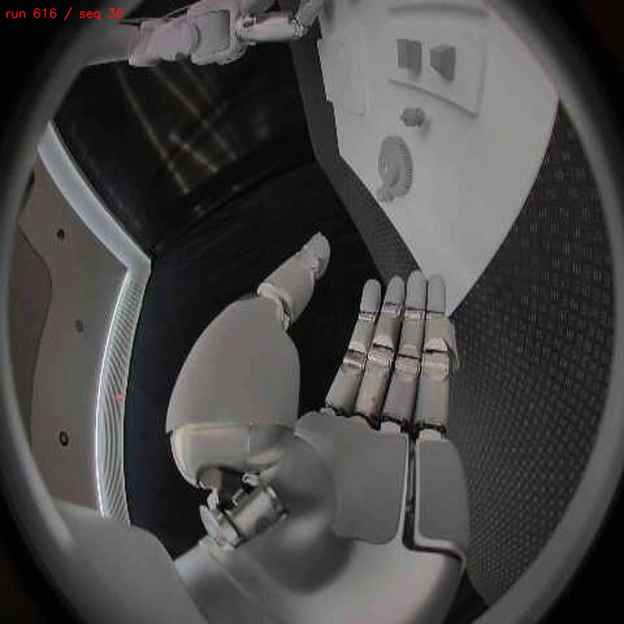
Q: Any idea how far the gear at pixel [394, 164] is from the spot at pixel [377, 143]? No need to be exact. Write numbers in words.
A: Sixty-one millimetres
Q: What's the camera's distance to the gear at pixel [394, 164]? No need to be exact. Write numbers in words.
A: One hundred seventy-one millimetres
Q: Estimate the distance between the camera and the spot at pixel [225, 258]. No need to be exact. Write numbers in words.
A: One thousand one hundred fifty-four millimetres
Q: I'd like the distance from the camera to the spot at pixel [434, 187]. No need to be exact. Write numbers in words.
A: One hundred forty millimetres
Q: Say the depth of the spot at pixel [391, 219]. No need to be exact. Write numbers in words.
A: Two hundred fifty-one millimetres
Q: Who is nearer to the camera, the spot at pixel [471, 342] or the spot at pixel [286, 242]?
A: The spot at pixel [471, 342]
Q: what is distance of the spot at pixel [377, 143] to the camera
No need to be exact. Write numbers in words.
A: Two hundred two millimetres
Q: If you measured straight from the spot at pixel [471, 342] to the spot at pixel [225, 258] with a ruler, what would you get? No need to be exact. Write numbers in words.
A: One thousand three hundred forty millimetres
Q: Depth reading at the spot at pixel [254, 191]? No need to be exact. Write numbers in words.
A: One thousand four hundred eighty-eight millimetres
